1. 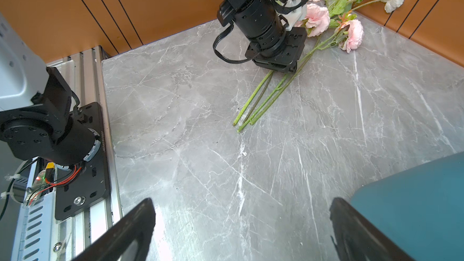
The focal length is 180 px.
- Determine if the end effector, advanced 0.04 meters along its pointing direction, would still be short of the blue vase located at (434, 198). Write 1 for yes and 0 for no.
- 0
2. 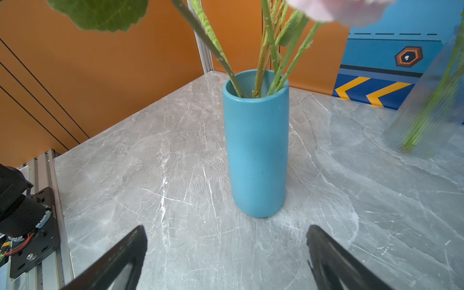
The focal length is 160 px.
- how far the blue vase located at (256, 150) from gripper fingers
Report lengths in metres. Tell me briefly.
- About 0.106 meters straight-line.
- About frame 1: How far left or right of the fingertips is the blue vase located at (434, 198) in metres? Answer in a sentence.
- That's 0.146 meters right.
